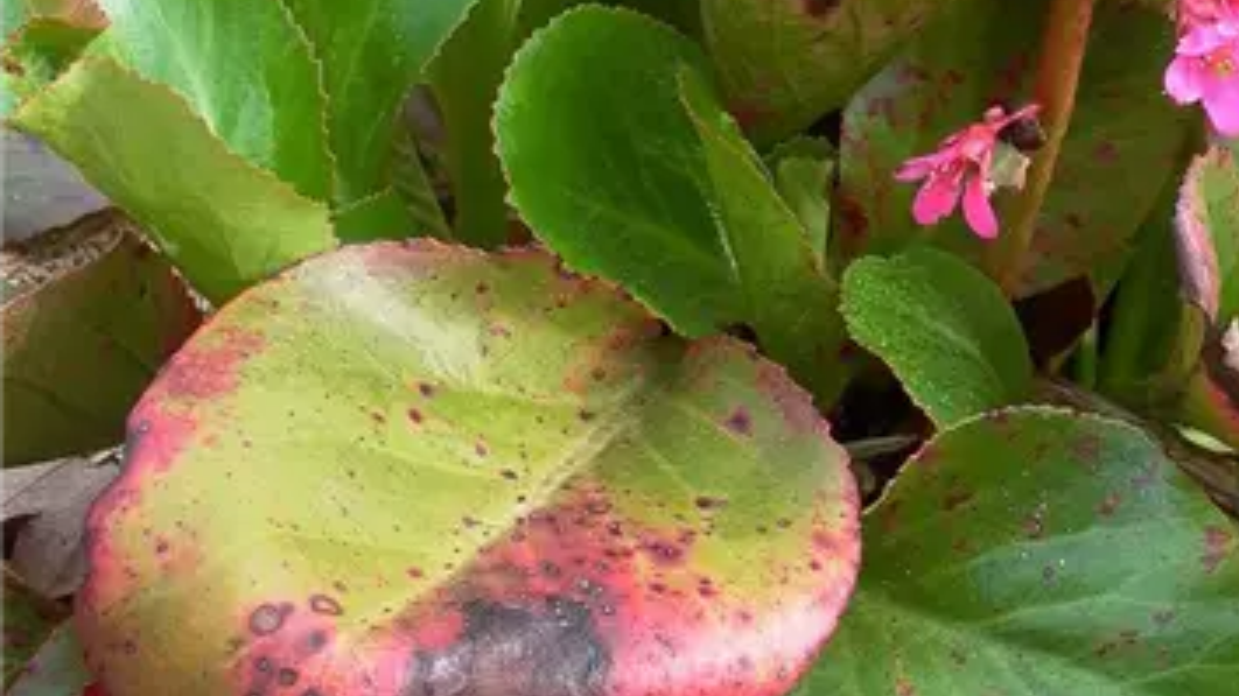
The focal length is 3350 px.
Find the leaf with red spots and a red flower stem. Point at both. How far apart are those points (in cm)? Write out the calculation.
Leaf with red spots: at (453, 529), depth ~ 75.4 cm
Red flower stem: at (1055, 57), depth ~ 79.3 cm
Offset in the image plane ~ 17.4 cm
Depth offset = 79.3 - 75.4 = 3.9 cm
Distance = sqrt(offset in the image plane**2 + depth offset**2) = sqrt(17.4**2 + 3.9**2) = 17.8 cm
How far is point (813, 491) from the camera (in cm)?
77.9
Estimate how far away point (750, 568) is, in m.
0.755
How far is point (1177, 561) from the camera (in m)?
0.790
